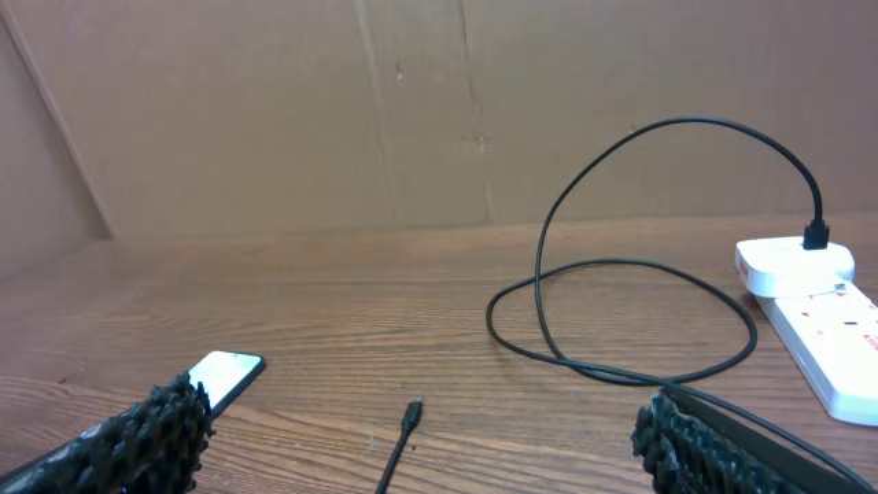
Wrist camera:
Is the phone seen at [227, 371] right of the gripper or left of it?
Left
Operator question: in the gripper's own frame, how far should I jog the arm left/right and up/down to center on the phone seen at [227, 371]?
Left 20.5 cm and down 22.0 cm
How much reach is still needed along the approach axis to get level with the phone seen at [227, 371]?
Roughly 26.9 cm
